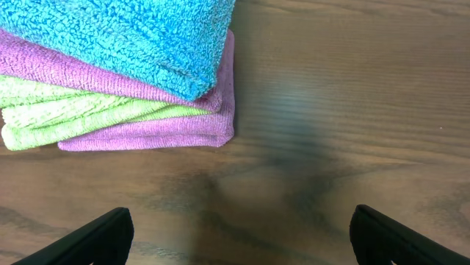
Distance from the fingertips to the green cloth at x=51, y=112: 15.0 cm.
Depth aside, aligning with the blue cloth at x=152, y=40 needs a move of 3.7 cm to the left and 6.3 cm up.
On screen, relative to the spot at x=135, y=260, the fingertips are higher.
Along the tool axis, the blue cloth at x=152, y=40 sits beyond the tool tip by 4.2 cm.
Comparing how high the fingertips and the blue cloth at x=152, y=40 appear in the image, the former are lower.
